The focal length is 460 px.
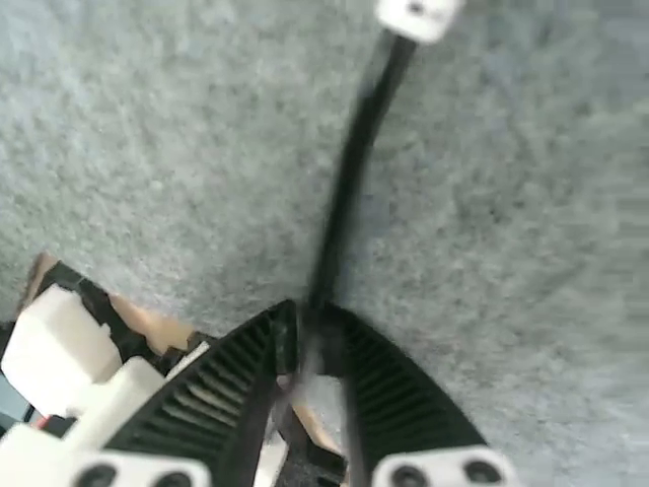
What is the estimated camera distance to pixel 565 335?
10.1cm

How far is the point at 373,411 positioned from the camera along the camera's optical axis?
90 mm

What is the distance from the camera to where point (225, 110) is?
3.73 inches

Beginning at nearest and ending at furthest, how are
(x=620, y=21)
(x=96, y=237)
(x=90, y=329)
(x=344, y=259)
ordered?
(x=620, y=21) → (x=344, y=259) → (x=96, y=237) → (x=90, y=329)

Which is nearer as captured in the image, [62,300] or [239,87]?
[239,87]

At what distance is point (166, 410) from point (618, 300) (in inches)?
3.59

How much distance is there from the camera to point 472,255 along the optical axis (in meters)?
0.096

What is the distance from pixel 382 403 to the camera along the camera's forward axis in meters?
0.092

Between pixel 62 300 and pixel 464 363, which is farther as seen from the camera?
pixel 62 300

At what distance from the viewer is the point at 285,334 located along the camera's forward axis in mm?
113

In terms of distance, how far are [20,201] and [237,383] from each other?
0.091 metres

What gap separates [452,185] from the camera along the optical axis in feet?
0.291

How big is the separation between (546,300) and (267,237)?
0.064 m

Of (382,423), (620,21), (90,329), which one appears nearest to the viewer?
(620,21)

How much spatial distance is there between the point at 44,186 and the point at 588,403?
152mm

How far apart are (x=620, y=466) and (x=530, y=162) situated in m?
0.091

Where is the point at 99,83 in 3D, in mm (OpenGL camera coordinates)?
(-52, 35, -101)

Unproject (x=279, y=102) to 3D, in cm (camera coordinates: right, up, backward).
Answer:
(-1.1, 2.8, -9.0)

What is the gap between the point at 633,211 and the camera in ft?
0.266

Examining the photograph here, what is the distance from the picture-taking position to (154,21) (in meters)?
0.089

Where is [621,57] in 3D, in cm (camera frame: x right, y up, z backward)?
(4.3, 2.8, -6.9)

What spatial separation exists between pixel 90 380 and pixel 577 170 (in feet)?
0.503

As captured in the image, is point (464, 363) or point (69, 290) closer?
point (464, 363)
